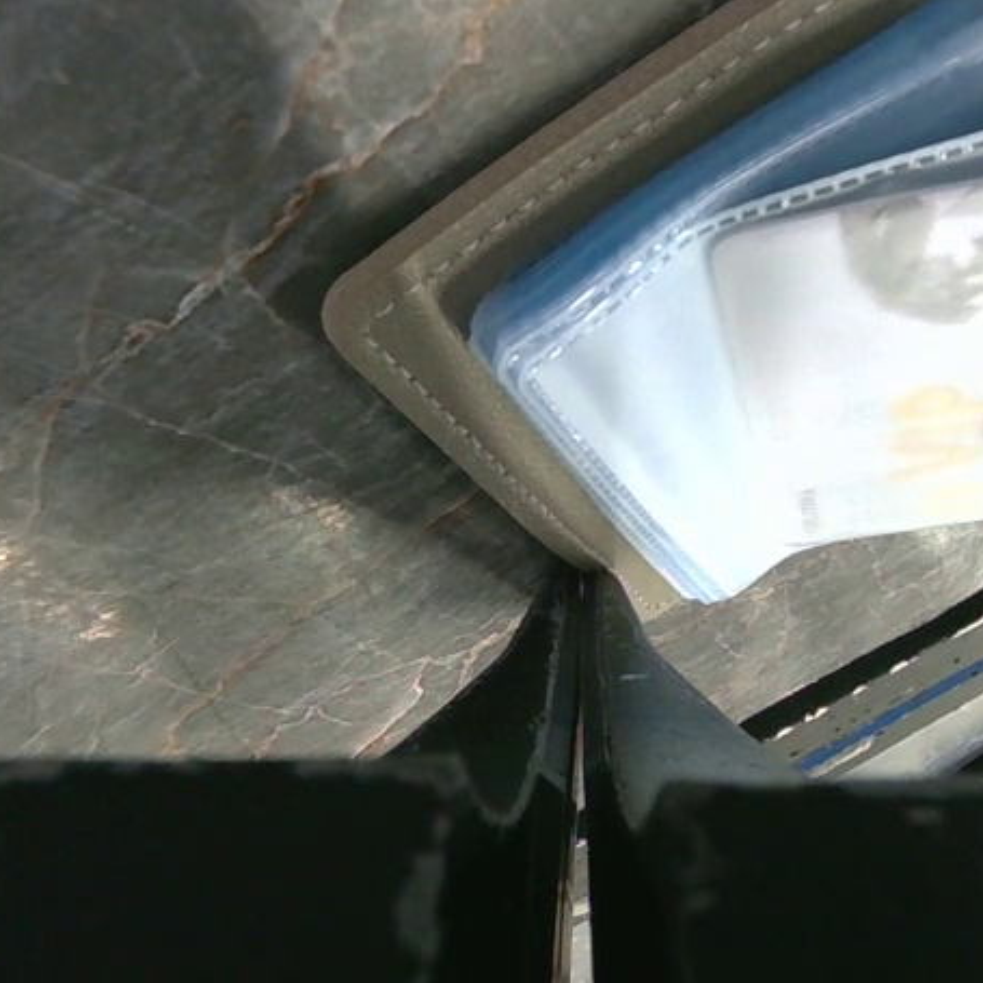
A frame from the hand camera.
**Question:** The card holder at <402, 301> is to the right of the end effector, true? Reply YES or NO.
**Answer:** NO.

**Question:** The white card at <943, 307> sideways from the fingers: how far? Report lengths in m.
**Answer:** right: 0.037

